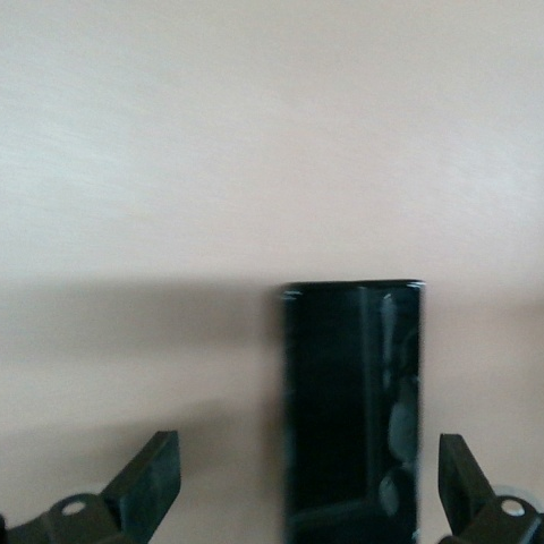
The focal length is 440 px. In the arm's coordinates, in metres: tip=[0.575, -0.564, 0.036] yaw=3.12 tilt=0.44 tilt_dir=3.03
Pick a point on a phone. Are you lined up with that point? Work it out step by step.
Phone: pixel (351, 408)
Going straight down, the gripper lands at: (288, 415)
Gap right in the image ≈ 0.028 m
Gap up in the image ≈ -0.001 m
Image right, in the arm's axes = (cos(yaw), sin(yaw)) = (cos(3.12), sin(3.12)) = (-1.000, 0.022)
Image up, in the arm's axes = (-sin(yaw), cos(yaw)) = (-0.022, -1.000)
Move = gap right × image right + gap up × image up = 0.028 × (-1.000, 0.022) + (-0.001) × (-0.022, -1.000) = (-0.028, 0.002) m
Goal = tip + move = (0.575, -0.564) + (-0.028, 0.002) = (0.547, -0.562) m
Distance to move = √((-0.028)² + 0.002²) = 0.028 m
Lined up (within 0.02 m)? 0.028 ≥ 0.02, so no
